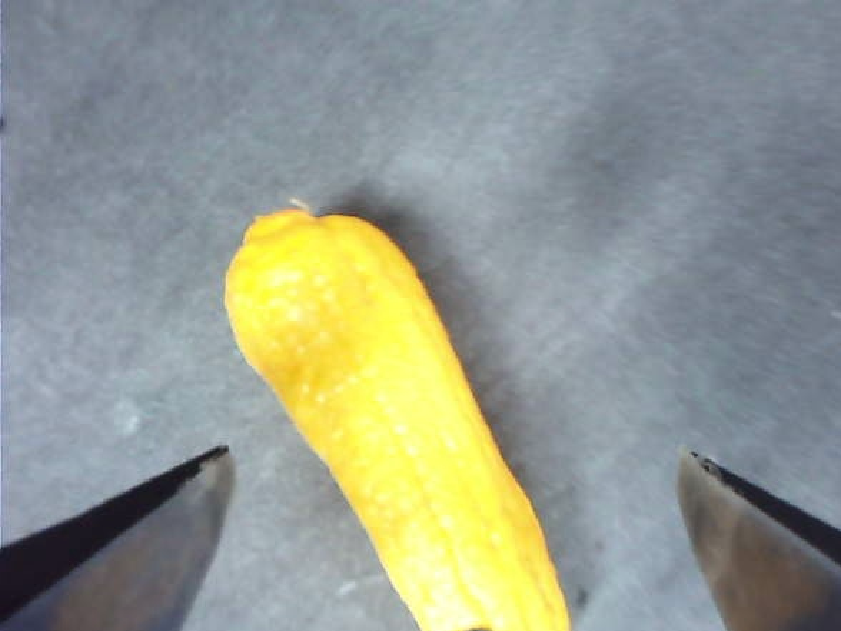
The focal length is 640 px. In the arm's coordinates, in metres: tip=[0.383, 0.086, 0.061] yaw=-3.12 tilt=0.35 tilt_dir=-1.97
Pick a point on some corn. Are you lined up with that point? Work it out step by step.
Corn: pixel (385, 444)
Spot straight below the gripper: (457, 449)
Offset right in the picture ≈ -0.017 m
Offset up in the picture ≈ 0.002 m
Picture right, in the arm's axes = (cos(yaw), sin(yaw)) = (cos(-3.12), sin(-3.12)) = (-1.000, -0.022)
Picture up, in the arm's axes = (-sin(yaw), cos(yaw)) = (0.022, -1.000)
Move = offset right × picture right + offset up × picture up = -0.017 × (-1.000, -0.022) + 0.002 × (0.022, -1.000) = (0.017, -0.002) m
Target = tip + move = (0.383, 0.086) + (0.017, -0.002) = (0.400, 0.084) m
Distance to move = √(0.017² + (-0.002)²) = 0.017 m
Lined up (within 0.02 m)? 0.017 < 0.02, so yes
